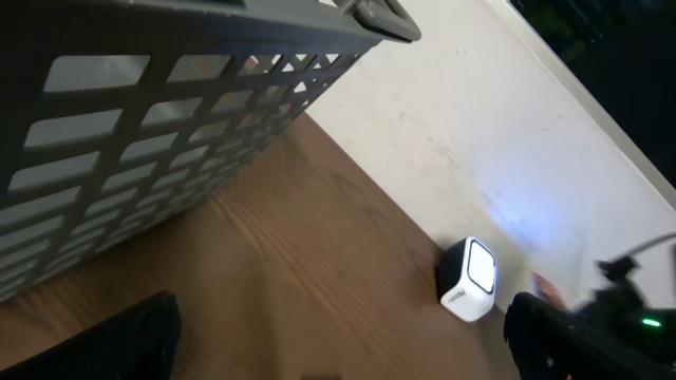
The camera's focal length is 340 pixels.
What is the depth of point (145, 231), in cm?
31.1
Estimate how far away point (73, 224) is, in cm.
16.2
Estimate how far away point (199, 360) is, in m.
0.279
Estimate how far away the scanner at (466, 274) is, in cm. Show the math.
Actual span ≈ 13.9 cm
Edges: (466, 239), (466, 321)
Apparent span = 321 − 239 = 82 px
Distance from the camera = focal length × actual span / apparent span = 340 × 13.9 / 82 = 57.6 cm
